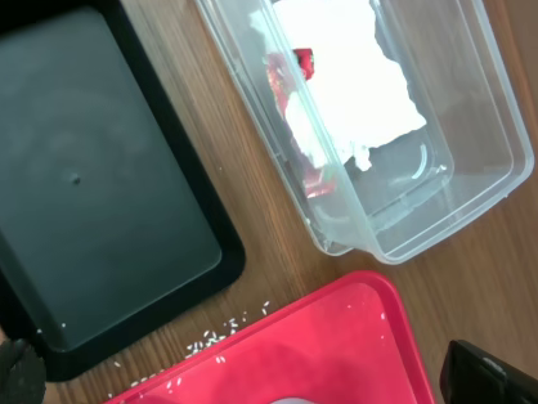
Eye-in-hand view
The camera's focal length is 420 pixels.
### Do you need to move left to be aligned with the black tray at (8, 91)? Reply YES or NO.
YES

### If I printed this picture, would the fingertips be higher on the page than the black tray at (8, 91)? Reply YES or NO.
NO

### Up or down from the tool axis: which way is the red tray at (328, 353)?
down

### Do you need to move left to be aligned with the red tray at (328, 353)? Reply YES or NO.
NO

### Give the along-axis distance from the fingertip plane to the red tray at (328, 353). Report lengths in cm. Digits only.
24.6

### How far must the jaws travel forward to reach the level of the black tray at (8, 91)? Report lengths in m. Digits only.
0.266

